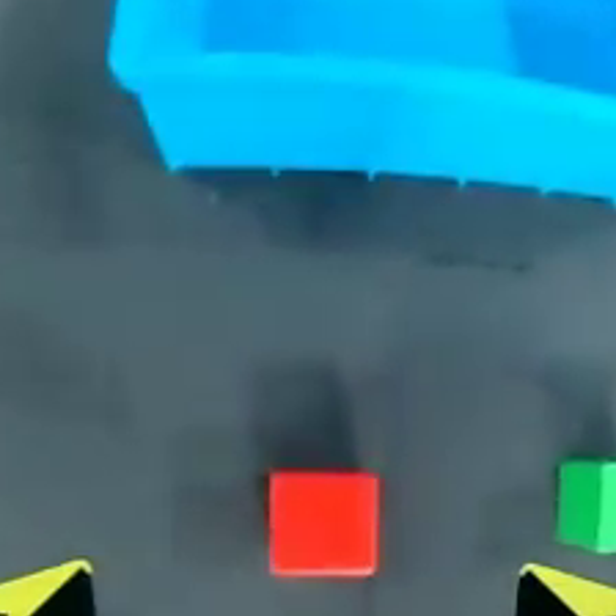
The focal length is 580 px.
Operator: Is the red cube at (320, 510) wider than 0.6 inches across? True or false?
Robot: true
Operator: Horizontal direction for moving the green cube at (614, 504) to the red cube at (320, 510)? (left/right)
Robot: left
